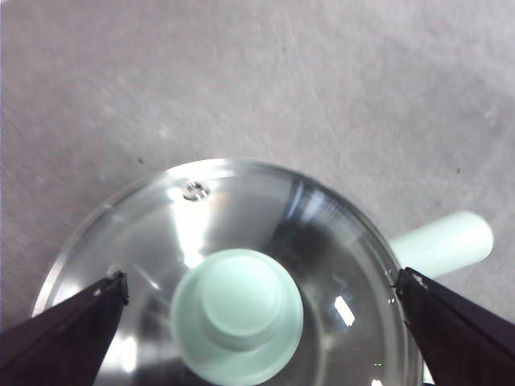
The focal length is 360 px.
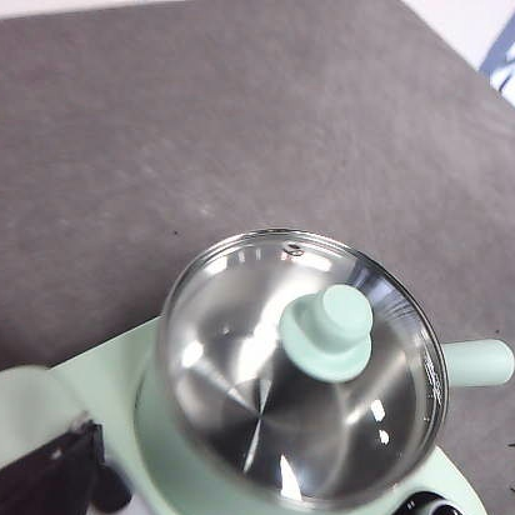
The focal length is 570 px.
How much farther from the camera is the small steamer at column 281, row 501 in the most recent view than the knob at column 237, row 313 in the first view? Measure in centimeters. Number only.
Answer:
13
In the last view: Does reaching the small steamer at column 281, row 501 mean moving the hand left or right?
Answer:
left
